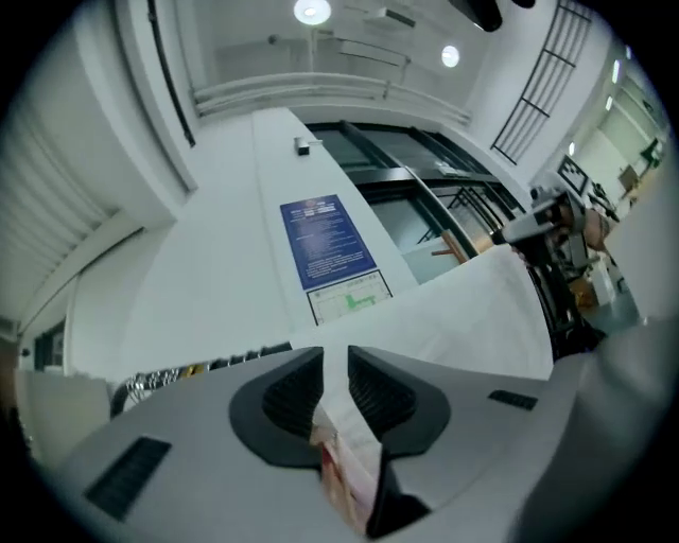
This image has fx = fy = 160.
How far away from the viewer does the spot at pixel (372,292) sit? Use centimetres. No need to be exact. 59
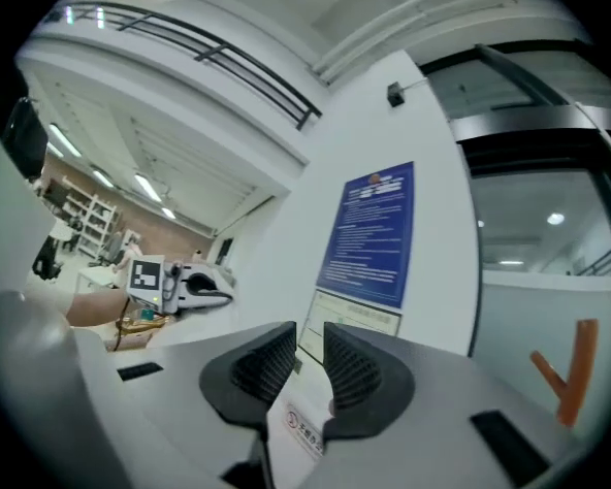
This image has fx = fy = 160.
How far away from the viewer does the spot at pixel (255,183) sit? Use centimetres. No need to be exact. 123
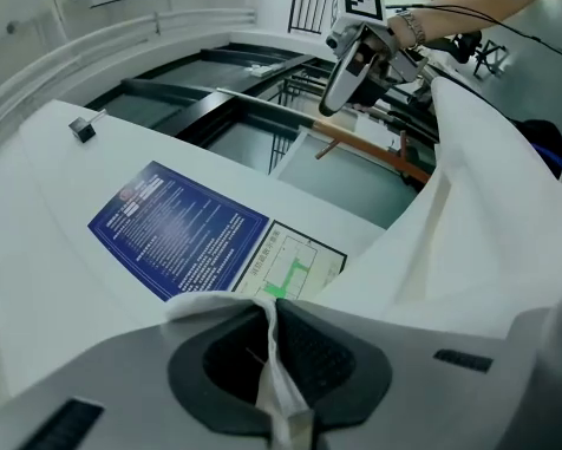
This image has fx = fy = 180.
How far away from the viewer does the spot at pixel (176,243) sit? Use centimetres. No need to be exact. 39
